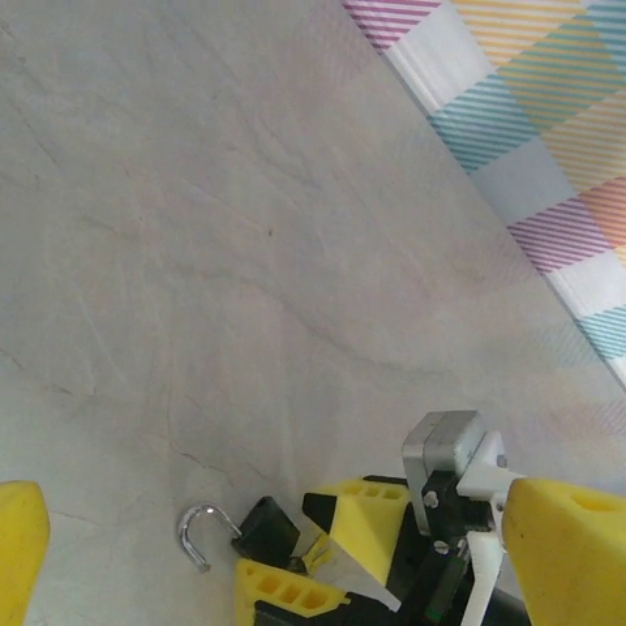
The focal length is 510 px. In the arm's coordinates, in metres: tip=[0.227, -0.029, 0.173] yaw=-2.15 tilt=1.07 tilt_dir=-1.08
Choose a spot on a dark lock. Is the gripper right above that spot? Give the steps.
Dark lock: at (268, 540)
Going straight down, the gripper lands at: (11, 529)
Gap right in the picture: about 0.120 m
Gap up in the picture: about -0.004 m
Picture right, in the arm's axes = (cos(yaw), sin(yaw)) = (cos(-2.15), sin(-2.15)) = (-0.547, -0.837)
Picture up, in the arm's axes = (-sin(yaw), cos(yaw)) = (0.837, -0.547)
Move = gap right * picture right + gap up * picture up = 0.120 * (-0.547, -0.837) + (-0.004) * (0.837, -0.547) = (-0.069, -0.098) m
New position = tip + move = (0.227, -0.029) + (-0.069, -0.098) = (0.158, -0.127) m
Length of the move = sqrt((-0.069)^2 + (-0.098)^2) = 0.120 m
Lined up (within 0.02 m)? 0.120 >= 0.02, so no
